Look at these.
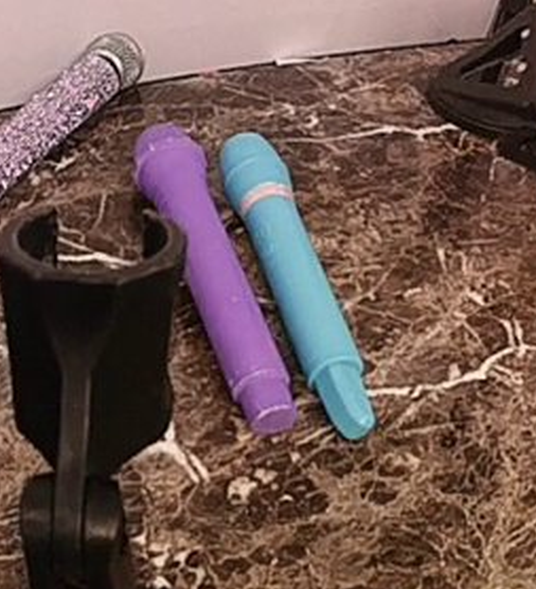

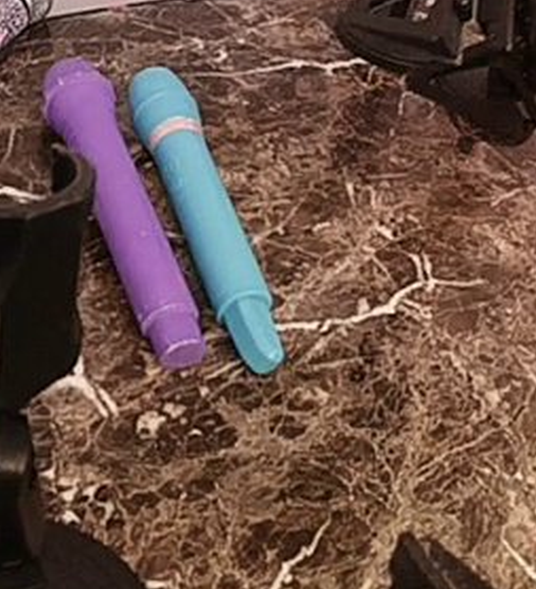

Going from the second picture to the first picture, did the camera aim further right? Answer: no
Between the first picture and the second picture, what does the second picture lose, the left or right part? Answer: left
